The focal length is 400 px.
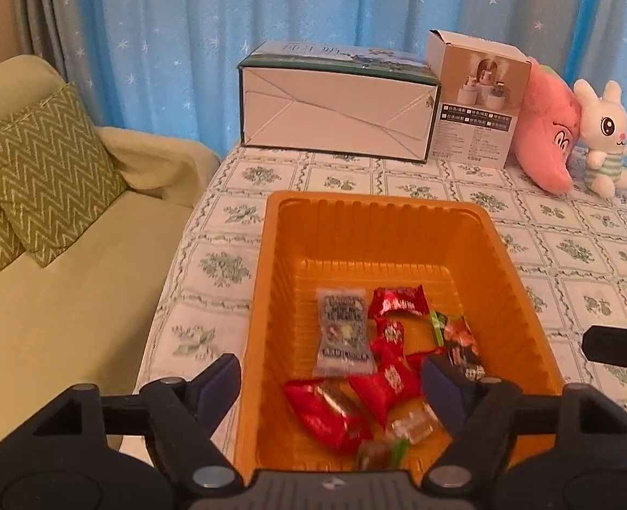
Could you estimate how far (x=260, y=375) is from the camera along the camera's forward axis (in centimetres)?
23.4

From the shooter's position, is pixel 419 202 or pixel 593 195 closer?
pixel 419 202

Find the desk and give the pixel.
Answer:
(613,257)

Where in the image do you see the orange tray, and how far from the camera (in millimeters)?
(376, 225), 384 millimeters

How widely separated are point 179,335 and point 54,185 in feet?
2.65

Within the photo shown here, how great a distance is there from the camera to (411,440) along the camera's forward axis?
253 mm

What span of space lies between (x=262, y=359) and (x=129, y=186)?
1025 mm

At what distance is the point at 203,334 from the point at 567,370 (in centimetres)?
33.1

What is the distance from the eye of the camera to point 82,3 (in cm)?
88.0

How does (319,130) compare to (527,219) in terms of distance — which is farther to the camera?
(319,130)

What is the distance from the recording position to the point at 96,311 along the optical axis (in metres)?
0.76

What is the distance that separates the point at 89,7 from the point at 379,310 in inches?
47.96

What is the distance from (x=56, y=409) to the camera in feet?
0.24

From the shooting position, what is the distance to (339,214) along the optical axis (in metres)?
0.38

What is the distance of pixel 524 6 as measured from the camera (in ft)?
1.94

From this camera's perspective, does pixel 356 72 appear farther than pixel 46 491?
Yes

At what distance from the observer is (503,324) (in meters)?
0.30

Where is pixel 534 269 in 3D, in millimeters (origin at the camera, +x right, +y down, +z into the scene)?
(248, 15, 405)

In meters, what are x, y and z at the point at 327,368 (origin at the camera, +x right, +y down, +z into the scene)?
(0.009, 0.083, 0.288)
